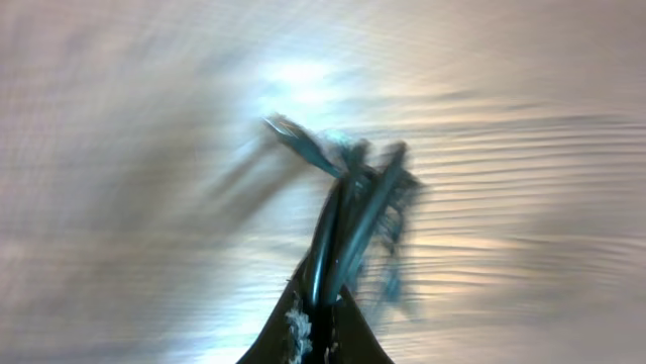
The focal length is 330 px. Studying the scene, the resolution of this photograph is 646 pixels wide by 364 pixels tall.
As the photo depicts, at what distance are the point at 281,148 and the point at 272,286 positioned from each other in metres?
0.10

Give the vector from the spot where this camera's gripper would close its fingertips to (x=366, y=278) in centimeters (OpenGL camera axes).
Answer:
(3.4, -3.9, -15.5)

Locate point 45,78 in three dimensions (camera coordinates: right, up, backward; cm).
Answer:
(-15.6, 5.8, -18.2)

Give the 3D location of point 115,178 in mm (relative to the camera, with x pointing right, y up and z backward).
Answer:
(-126, 2, -197)

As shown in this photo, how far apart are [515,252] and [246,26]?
28.2 centimetres

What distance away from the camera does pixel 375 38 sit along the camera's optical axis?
0.757ft

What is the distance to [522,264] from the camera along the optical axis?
291mm

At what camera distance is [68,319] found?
19.9 cm

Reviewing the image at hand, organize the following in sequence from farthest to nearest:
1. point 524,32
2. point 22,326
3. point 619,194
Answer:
point 619,194 > point 524,32 > point 22,326

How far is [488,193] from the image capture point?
0.27 metres

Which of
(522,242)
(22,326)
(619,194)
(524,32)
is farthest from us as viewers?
(619,194)

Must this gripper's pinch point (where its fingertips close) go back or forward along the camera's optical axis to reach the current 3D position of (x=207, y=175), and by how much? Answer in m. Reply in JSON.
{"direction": "forward", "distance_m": 0.116}

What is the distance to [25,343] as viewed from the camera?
19.4cm

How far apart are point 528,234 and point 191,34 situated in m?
0.31

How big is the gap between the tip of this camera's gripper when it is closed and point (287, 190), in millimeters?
136

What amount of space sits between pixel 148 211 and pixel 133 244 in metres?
0.02

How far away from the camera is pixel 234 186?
21.6cm

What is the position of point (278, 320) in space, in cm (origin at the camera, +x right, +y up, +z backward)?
(-1.0, -2.9, -6.9)

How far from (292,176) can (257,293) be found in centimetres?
8.5

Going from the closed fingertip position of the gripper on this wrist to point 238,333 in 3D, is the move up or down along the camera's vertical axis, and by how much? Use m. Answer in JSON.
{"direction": "down", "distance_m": 0.072}

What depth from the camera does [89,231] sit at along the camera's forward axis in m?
0.20

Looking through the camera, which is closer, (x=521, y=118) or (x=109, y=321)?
(x=109, y=321)

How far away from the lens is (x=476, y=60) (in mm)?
255

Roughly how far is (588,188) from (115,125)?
1.276ft

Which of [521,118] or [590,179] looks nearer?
[521,118]

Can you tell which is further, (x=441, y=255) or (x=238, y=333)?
(x=441, y=255)

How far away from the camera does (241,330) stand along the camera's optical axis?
22.9cm
